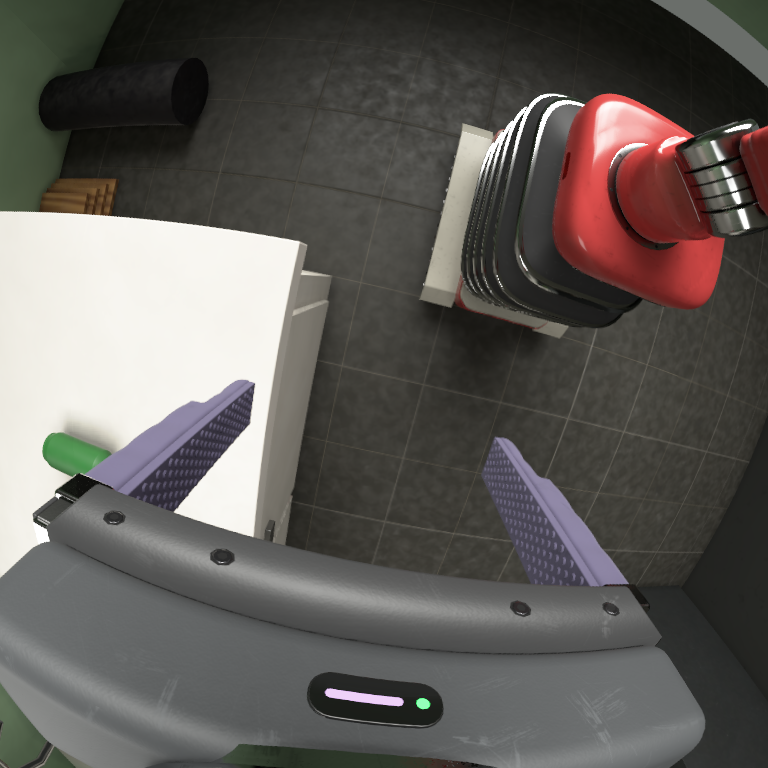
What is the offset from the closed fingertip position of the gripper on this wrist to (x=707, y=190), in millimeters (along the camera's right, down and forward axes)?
(371, -243, 100)

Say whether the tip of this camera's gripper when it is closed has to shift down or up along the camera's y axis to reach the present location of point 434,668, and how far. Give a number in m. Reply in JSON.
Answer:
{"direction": "down", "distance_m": 0.019}

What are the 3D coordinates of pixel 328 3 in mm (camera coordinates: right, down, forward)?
(-215, -1473, 1032)

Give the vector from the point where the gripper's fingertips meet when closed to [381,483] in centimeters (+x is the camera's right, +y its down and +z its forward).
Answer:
(-0.3, 36.4, 132.1)

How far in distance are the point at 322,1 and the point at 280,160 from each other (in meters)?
0.74

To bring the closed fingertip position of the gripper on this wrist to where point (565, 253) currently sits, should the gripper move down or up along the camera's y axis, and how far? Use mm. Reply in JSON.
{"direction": "up", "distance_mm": 232}

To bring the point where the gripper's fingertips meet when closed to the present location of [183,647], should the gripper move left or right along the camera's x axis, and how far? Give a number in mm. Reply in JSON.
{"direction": "left", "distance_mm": 22}

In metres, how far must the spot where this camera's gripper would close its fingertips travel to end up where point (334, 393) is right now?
1.24

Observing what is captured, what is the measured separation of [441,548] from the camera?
1.61 m

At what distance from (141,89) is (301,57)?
23.19 inches

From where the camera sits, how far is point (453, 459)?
4.922 ft

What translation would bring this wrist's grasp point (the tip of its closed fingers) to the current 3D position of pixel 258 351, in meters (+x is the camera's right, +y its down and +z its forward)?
(-0.151, -0.066, 0.275)

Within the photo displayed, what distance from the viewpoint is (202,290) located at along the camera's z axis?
461 mm

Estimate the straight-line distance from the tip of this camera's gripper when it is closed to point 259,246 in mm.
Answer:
341

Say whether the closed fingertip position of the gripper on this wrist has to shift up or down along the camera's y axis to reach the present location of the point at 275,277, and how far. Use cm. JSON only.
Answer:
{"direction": "up", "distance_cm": 15.4}

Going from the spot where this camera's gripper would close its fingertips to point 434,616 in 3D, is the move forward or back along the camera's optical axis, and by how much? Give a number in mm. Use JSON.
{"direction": "back", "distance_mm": 144}

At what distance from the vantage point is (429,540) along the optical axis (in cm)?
160.0

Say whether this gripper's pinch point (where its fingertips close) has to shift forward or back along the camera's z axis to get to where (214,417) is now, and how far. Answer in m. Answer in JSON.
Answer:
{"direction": "back", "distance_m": 0.060}

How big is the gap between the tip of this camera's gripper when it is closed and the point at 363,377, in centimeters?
121.4

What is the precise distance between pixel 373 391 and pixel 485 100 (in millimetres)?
1157
